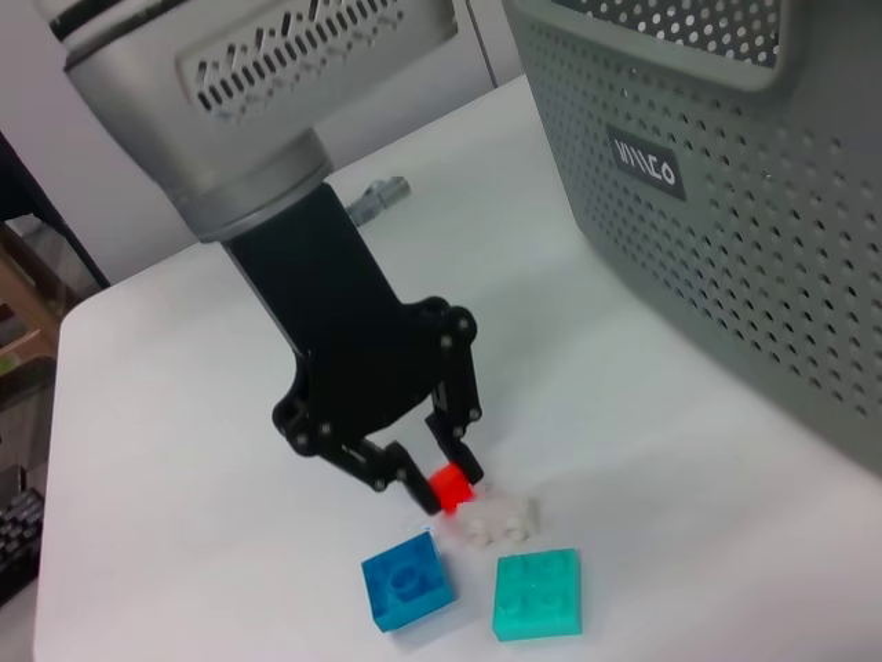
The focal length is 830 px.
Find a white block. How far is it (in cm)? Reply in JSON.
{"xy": [499, 519], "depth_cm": 35.3}
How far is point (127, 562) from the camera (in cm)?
42.8
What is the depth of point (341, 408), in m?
0.305
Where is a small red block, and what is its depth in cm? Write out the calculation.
Pixel: (451, 488)
Opposite edges: (438, 469), (460, 504)
Span in pixels = √((460 - 438)² + (504 - 469)²) = 41 px
Actual span ≈ 1.8 cm
Distance = focal length · actual span / span in pixels = 830 · 1.8 / 41 = 36.4 cm
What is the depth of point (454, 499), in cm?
36.3
